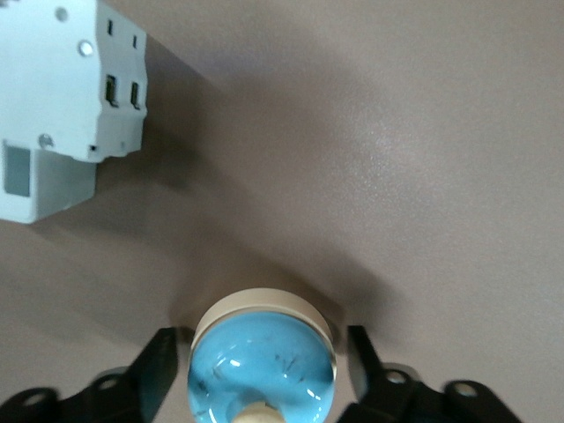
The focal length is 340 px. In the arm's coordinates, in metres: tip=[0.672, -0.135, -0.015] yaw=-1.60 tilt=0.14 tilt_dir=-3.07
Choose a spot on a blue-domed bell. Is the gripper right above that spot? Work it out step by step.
Blue-domed bell: at (263, 367)
Going straight down, the gripper lands at: (261, 336)
Offset right in the picture ≈ 0.003 m
Offset up in the picture ≈ 0.017 m (measured parallel to the ground, though from here the point appears below the landing spot)
Picture right, in the arm's axes = (cos(yaw), sin(yaw)) = (cos(-1.60), sin(-1.60)) = (-0.029, -1.000)
Picture up, in the arm's axes = (-sin(yaw), cos(yaw)) = (1.000, -0.029)
Move = offset right · picture right + offset up · picture up = 0.003 · (-0.029, -1.000) + 0.017 · (1.000, -0.029) = (0.017, -0.003) m
Target = tip + move = (0.672, -0.135) + (0.017, -0.003) = (0.689, -0.138) m
Length of the move = √(0.017² + (-0.003)²) = 0.017 m
Lined up (within 0.02 m)? 0.017 < 0.02, so yes
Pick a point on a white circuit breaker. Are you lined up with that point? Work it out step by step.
White circuit breaker: at (61, 107)
Going straight down, the gripper lands at: (261, 336)
Offset right in the picture ≈ -0.051 m
Offset up in the picture ≈ 0.105 m
Picture right, in the arm's axes = (cos(yaw), sin(yaw)) = (cos(-1.60), sin(-1.60)) = (-0.029, -1.000)
Picture up, in the arm's axes = (-sin(yaw), cos(yaw)) = (1.000, -0.029)
Move = offset right · picture right + offset up · picture up = -0.051 · (-0.029, -1.000) + 0.105 · (1.000, -0.029) = (0.106, 0.048) m
Target = tip + move = (0.672, -0.135) + (0.106, 0.048) = (0.778, -0.087) m
Length of the move = √(0.106² + 0.048²) = 0.116 m
Lined up (within 0.02 m)? 0.116 ≥ 0.02, so no
